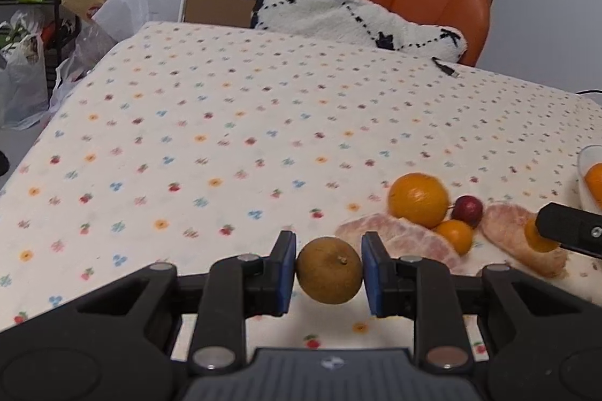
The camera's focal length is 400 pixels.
Range to the rack?
=> I'd estimate 53.5 inches.
how far apart the brownish round fruit at pixel 327,261 and the yellowish fruit at pixel 416,196
=> ~4.4 inches
Can you estimate how far the red fruit at pixel 467,210 is from the rack at pixel 60,44?
=> 68.1 inches or so.
